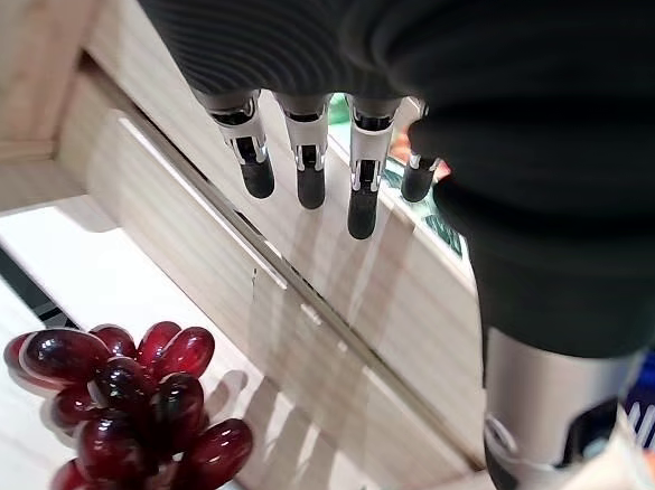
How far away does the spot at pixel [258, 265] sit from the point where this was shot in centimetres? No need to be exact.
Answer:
approximately 22 cm
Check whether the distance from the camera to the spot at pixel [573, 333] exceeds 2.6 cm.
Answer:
yes
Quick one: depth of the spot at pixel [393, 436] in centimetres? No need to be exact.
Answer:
approximately 22 cm
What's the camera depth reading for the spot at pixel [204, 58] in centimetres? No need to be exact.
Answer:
approximately 8 cm
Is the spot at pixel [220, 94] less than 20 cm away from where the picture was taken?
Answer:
yes
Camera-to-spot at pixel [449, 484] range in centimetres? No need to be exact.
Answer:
approximately 20 cm
